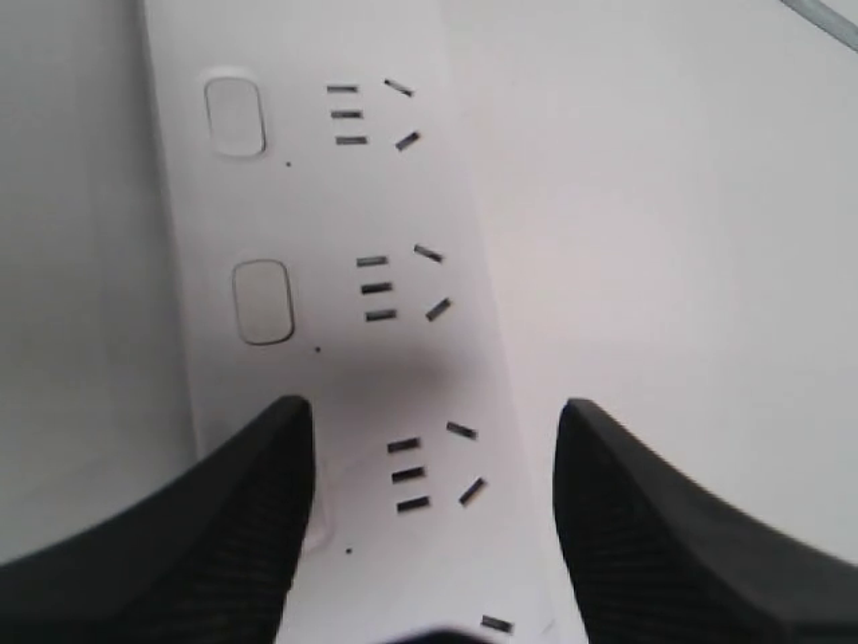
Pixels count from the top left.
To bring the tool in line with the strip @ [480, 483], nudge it right.
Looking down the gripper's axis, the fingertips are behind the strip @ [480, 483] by 2.9 centimetres.
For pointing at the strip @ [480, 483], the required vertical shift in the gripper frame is down.
